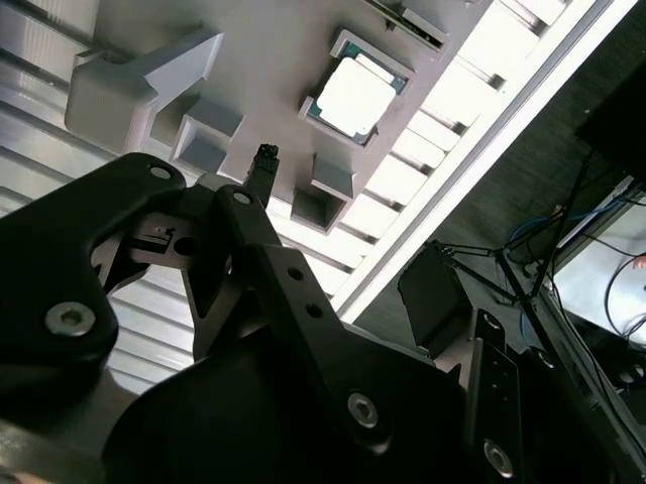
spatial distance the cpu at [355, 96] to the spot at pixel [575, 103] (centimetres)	110.5
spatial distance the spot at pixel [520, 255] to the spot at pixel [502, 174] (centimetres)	30.0
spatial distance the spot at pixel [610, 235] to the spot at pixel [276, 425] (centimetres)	141.1
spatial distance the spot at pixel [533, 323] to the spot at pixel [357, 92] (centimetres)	94.9
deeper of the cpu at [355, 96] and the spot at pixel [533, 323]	spot at pixel [533, 323]
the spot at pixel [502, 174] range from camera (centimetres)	123.1
